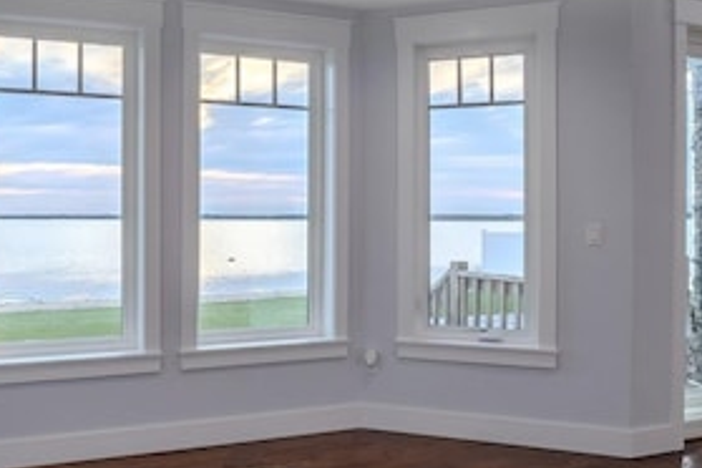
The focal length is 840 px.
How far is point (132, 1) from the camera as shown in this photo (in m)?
4.18

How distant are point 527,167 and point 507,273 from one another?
60 centimetres

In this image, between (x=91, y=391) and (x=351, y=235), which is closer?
(x=91, y=391)

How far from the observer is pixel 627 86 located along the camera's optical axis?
15.4 ft

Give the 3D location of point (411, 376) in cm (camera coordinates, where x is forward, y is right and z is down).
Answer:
(502, 33, 83)

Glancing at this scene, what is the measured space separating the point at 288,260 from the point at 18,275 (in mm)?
1569

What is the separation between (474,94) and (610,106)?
0.72 meters

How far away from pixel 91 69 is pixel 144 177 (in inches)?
24.4

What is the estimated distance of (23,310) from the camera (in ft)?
13.1

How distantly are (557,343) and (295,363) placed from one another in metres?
1.42

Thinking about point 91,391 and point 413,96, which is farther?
point 413,96

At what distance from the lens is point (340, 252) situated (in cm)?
495

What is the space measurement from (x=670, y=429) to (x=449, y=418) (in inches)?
44.8

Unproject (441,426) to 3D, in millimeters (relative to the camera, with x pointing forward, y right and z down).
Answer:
(4940, 490, 1098)

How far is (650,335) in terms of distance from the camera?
15.6 ft

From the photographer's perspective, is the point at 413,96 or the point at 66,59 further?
the point at 413,96

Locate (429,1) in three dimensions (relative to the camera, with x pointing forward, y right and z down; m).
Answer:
(4.84, 0.41, -1.30)

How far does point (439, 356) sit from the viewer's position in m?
4.95

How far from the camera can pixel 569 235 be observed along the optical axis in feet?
15.7

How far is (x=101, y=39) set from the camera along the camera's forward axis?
4.20 meters

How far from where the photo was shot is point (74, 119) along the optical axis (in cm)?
413
